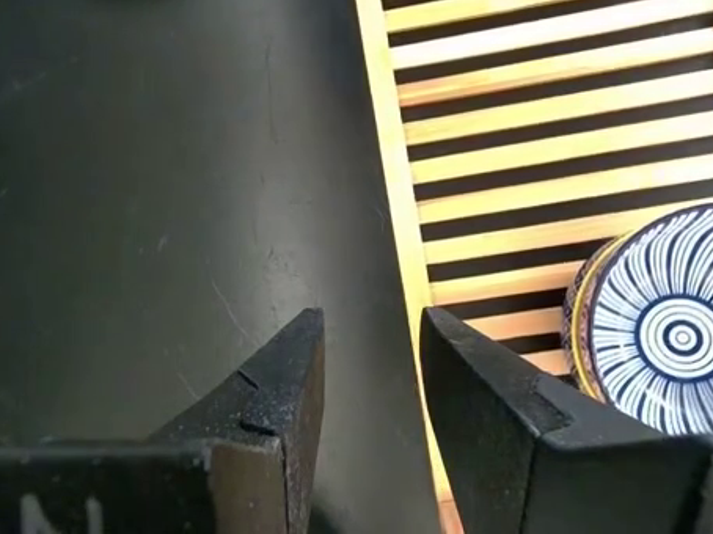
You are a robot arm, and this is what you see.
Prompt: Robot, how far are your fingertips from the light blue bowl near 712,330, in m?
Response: 0.192 m.

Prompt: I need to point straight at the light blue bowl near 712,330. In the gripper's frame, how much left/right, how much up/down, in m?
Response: 0.154 m right, 0.055 m down.

